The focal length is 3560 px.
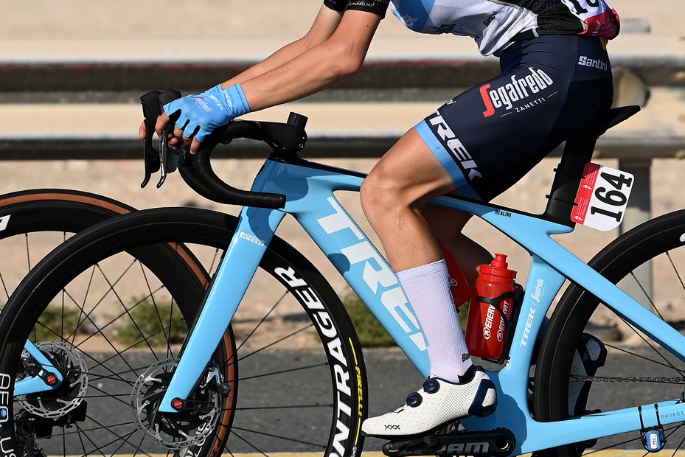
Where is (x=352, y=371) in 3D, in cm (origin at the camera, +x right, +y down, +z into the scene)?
(2, 36, 899)

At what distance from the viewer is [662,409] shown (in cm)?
909

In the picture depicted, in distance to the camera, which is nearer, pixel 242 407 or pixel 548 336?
pixel 548 336

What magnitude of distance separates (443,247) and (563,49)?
68 centimetres

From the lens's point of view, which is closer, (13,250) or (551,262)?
(551,262)

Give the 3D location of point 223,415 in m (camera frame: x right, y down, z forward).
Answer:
(-0.30, 0.48, 9.16)

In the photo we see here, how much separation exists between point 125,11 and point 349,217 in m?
24.8

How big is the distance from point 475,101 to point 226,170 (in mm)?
11271

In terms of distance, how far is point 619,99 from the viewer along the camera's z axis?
1404 cm

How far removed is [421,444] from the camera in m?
8.88

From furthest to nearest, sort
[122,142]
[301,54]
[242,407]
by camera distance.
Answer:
1. [122,142]
2. [242,407]
3. [301,54]

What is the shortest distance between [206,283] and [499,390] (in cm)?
79

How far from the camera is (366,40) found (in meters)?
8.62

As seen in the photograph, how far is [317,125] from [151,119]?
19.6 ft

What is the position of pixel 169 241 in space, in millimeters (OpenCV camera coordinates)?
(-429, 32, 8873)

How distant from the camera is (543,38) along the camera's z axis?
29.7 ft

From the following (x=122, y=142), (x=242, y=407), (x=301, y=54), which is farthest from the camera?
(x=122, y=142)

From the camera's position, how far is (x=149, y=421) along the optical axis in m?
8.96

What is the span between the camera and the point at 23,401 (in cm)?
923

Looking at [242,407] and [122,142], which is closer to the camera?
[242,407]

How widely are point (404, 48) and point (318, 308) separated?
657 cm

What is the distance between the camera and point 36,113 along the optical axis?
564 inches

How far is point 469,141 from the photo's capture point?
8.83 metres
